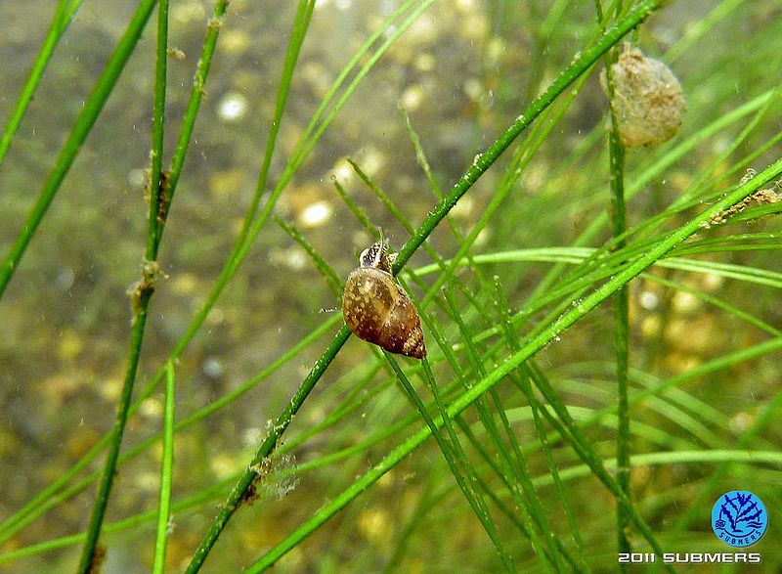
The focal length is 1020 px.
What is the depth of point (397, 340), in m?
0.086
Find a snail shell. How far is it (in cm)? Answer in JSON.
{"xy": [381, 305], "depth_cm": 8.4}
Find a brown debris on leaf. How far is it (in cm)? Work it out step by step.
Pixel: (644, 99)
Opposite edges: (627, 44), (658, 143)
Apparent size = sqrt((658 - 627)^2 + (143 - 44)^2) = 104 px
True size ≈ 1.1 cm
Depth = focal length * true size / apparent size = 1020 * 1.1 / 104 = 10.8 cm
